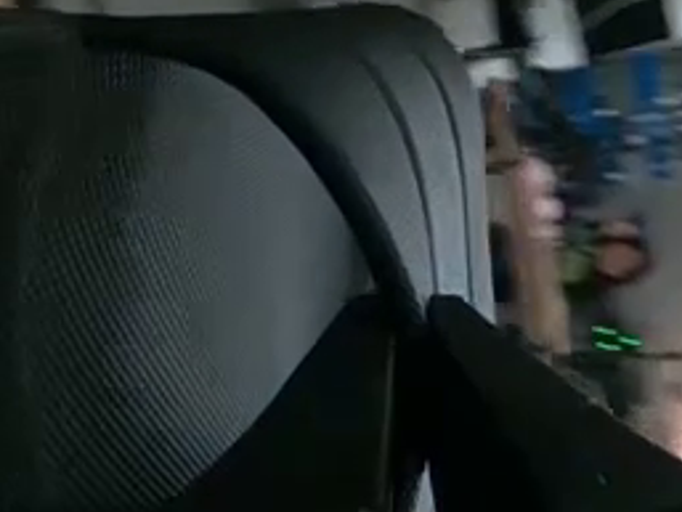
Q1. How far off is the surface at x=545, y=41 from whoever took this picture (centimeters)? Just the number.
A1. 336.4

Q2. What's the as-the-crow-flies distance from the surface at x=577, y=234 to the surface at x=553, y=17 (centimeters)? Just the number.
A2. 89.0

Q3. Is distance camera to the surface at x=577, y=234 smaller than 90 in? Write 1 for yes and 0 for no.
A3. 0

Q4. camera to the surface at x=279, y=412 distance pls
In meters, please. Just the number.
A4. 0.074

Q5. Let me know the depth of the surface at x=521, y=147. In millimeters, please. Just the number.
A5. 3190

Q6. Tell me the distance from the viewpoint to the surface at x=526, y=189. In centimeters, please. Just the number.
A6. 317.6

